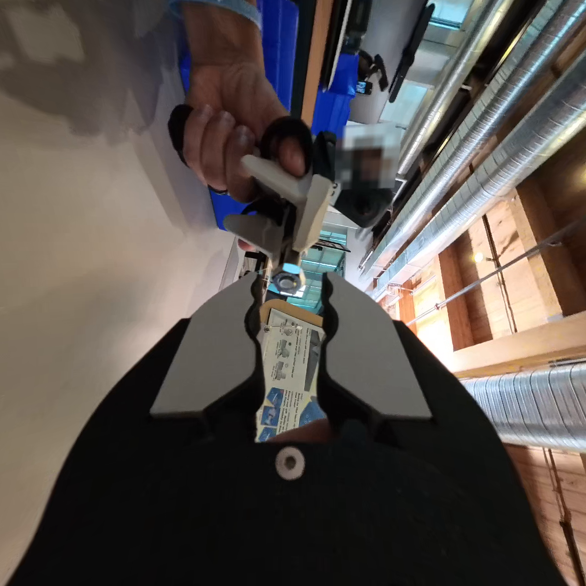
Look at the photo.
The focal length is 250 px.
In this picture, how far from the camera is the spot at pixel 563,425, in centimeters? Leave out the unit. 140.8
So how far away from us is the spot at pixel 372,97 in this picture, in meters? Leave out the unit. 3.359
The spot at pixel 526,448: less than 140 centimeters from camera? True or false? false
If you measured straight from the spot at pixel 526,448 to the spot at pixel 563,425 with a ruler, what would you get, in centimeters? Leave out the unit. 140.1
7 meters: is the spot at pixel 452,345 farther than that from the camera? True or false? false
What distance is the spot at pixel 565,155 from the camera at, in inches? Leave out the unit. 98.1
